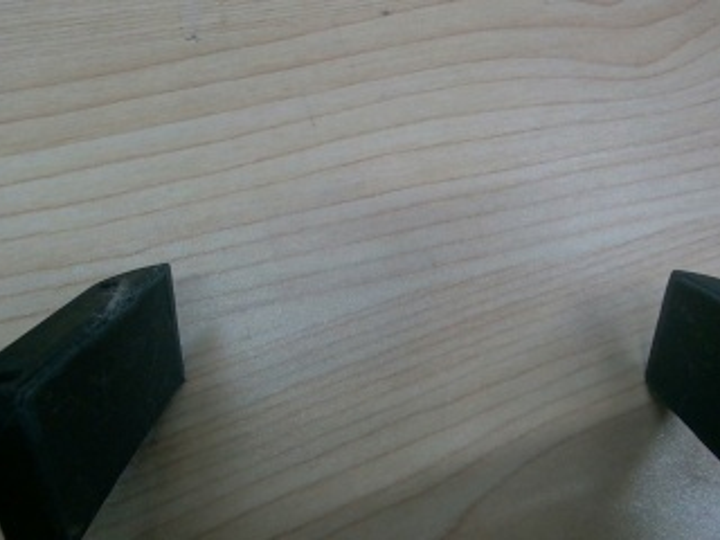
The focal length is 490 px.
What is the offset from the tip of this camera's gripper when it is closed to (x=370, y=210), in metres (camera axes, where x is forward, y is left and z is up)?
(0.001, 0.009, 0.021)

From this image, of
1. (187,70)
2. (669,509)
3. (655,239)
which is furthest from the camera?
(187,70)

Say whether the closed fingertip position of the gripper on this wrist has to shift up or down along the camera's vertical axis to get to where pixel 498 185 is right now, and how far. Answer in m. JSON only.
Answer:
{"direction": "up", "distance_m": 0.028}

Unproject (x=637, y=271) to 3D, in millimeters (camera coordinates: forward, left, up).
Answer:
(107, -62, 0)

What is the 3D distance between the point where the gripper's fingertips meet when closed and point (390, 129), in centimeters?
4.5

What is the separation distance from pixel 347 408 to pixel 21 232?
0.085m

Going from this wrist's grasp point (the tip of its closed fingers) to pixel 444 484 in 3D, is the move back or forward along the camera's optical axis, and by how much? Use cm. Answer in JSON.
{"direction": "back", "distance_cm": 2.4}

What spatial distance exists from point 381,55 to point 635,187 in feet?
0.245

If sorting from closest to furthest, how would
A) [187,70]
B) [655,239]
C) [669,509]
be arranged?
[669,509], [655,239], [187,70]

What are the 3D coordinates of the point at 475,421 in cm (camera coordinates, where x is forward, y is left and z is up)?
(9.4, -2.2, -2.9)

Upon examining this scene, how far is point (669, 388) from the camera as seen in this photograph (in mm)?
88

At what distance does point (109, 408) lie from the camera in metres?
0.068

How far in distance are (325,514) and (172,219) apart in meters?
0.072

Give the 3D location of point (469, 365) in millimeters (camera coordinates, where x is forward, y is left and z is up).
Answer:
(98, -22, -19)

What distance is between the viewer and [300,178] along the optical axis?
11.8 cm

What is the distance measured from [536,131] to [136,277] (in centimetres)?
9.9

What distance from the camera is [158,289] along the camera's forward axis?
0.080 m

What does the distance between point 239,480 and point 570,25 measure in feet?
0.477

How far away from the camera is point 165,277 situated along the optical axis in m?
0.081

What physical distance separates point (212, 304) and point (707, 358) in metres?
0.090

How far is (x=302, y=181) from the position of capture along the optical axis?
0.385 ft

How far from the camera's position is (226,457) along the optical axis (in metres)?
0.092

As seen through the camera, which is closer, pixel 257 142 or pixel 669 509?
pixel 669 509

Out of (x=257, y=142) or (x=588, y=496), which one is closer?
(x=588, y=496)

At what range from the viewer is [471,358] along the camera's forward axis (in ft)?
0.325

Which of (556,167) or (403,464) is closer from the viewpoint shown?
(403,464)

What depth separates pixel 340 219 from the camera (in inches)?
4.44
